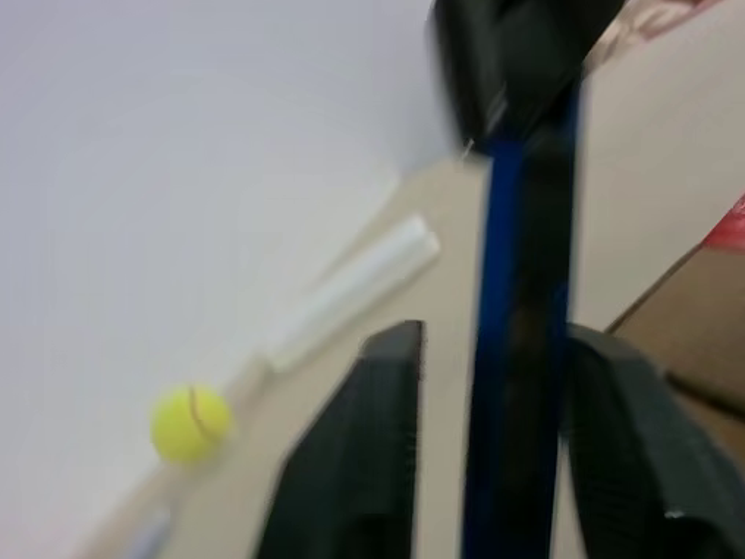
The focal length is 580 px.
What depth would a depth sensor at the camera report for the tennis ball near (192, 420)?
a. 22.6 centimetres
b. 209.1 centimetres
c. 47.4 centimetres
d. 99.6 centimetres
c. 47.4 centimetres
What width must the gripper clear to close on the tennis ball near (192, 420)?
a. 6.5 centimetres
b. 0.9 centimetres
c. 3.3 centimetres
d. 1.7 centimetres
a. 6.5 centimetres
